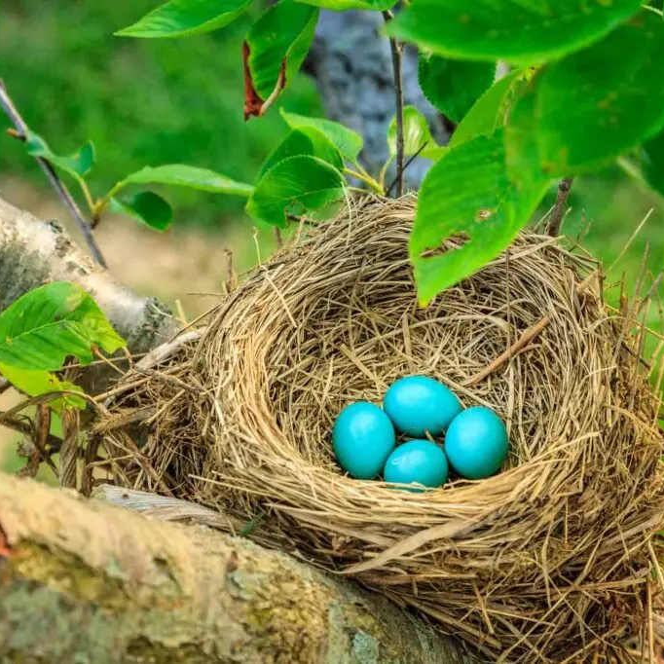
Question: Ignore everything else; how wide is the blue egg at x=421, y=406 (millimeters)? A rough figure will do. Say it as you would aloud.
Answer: Twenty-three millimetres.

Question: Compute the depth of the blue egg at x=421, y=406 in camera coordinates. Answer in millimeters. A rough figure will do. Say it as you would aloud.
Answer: Five hundred three millimetres.

